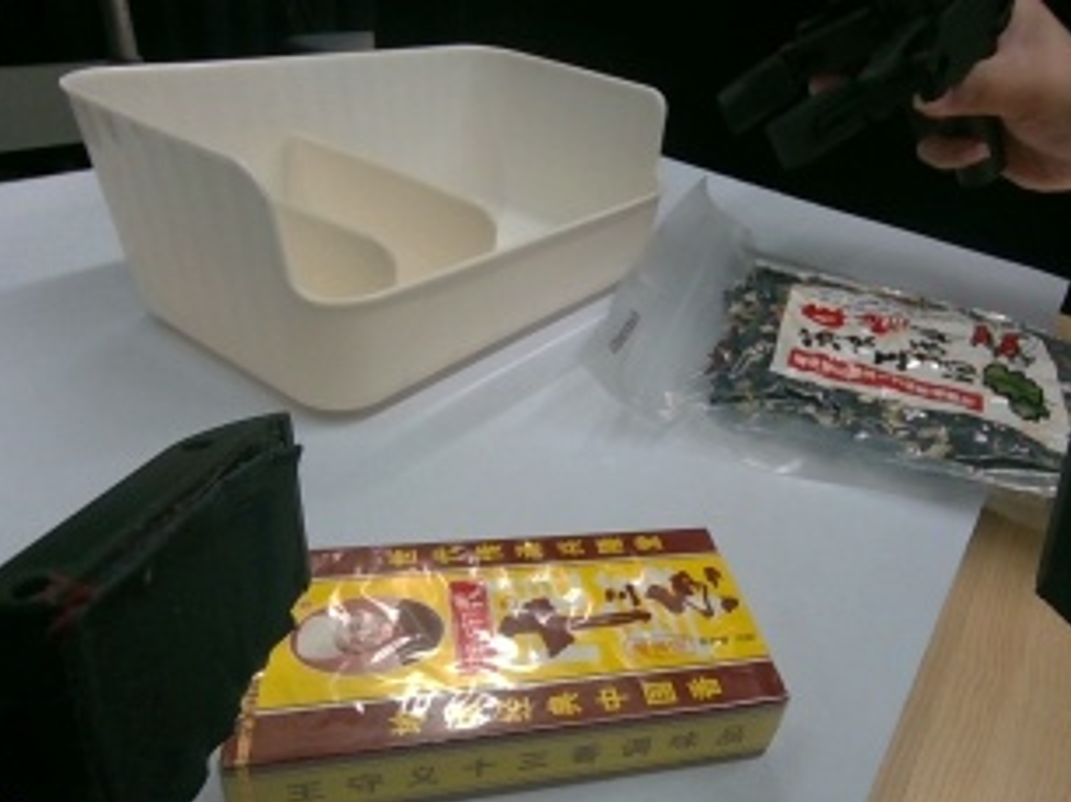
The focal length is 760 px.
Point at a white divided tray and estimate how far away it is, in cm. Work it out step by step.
Position in the image: (376, 201)
Edge pixels: (123, 244), (654, 212)
Size in pixels = sqrt((654 - 123)**2 + (244 - 212)**2) = 532 px
Actual size ~ 22.6 cm
Depth = focal length * actual size / size in pixels = 760 * 22.6 / 532 = 32.3 cm
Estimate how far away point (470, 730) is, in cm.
15.5
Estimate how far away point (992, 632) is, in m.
0.249
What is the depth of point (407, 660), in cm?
16.7
